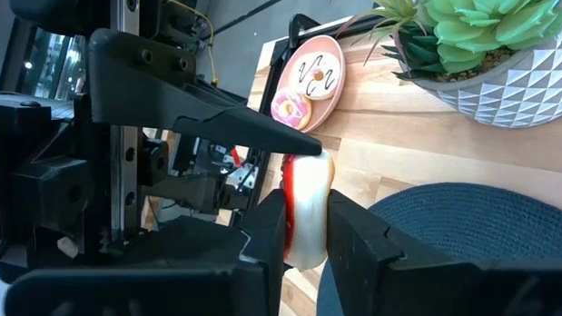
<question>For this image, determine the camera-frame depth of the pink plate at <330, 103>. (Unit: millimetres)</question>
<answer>503 mm</answer>
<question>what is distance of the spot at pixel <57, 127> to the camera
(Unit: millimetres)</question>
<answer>108 mm</answer>
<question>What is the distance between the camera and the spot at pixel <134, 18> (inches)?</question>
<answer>4.7 in</answer>
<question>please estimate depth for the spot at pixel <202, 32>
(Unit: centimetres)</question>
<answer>426.9 cm</answer>
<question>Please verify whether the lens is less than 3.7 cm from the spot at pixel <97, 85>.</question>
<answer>nope</answer>
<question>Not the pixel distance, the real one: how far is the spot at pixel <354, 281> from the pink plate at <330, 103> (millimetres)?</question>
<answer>450 mm</answer>
